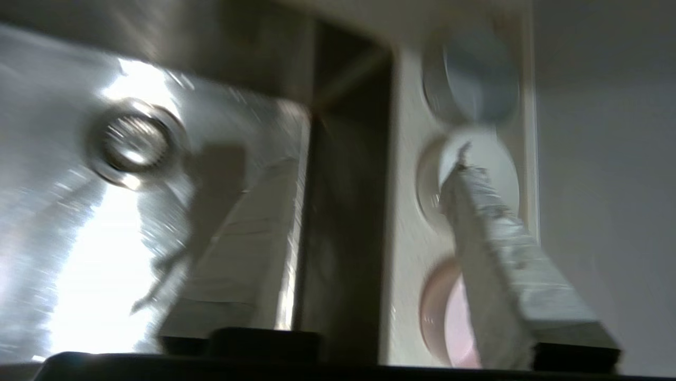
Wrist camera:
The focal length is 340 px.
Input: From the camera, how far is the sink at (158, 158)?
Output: Depth: 47.1 centimetres.
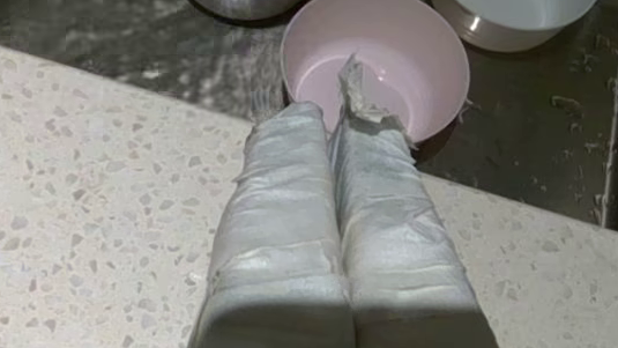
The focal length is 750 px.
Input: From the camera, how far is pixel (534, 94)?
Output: Depth: 54.6 centimetres.
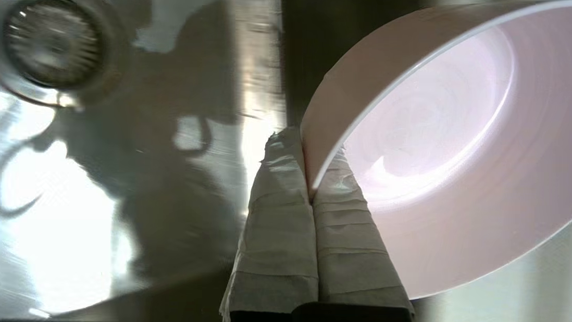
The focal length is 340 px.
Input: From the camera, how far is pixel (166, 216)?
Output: Depth: 38.8 centimetres.
